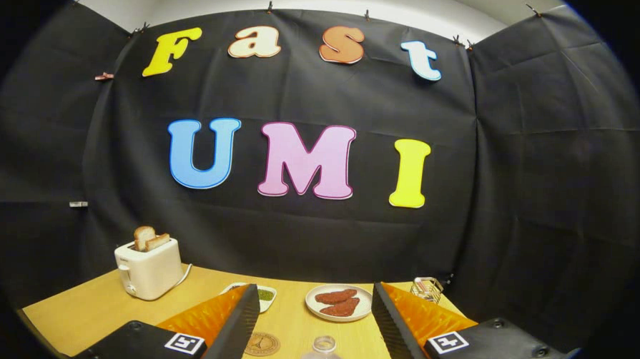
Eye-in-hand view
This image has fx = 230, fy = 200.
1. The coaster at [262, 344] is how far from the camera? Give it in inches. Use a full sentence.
The range from the camera to the coaster at [262, 344] is 13.4 in.
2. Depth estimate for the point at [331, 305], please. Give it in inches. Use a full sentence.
Along the camera's viewing axis, the point at [331, 305] is 21.7 in out.
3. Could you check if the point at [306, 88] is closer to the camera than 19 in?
No
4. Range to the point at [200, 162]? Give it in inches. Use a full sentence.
Measured from the camera, the point at [200, 162] is 31.9 in away.
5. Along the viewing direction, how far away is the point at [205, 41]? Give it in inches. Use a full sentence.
The point at [205, 41] is at a depth of 32.6 in.
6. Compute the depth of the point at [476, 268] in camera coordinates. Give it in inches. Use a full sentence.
Along the camera's viewing axis, the point at [476, 268] is 29.8 in out.
